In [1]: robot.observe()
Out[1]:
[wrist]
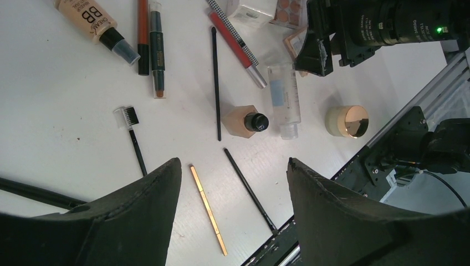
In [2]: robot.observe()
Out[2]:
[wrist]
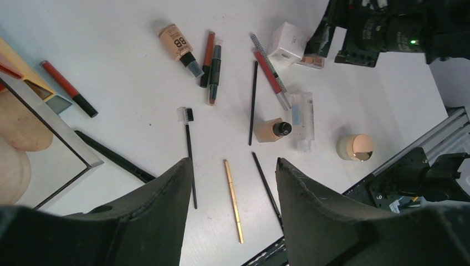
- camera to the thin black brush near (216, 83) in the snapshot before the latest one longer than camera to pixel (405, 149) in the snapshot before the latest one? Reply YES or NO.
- NO
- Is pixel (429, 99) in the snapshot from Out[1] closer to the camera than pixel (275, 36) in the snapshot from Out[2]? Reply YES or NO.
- NO
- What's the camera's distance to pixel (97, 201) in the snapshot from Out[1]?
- 0.083 meters
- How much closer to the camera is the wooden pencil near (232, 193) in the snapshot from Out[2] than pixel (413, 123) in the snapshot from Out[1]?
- 0.075 meters
